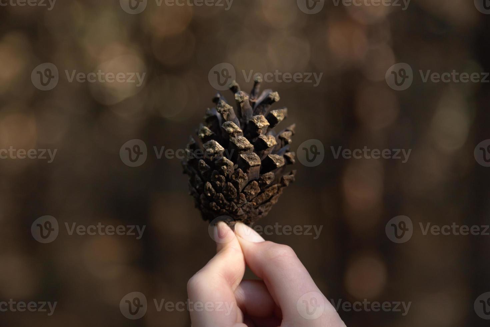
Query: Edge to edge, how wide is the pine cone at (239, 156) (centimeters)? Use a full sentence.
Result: A grasp on the pine cone at (239, 156) requires a jaw opening of about 4.5 cm.
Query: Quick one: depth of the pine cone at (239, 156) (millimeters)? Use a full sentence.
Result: The range from the camera to the pine cone at (239, 156) is 166 mm.
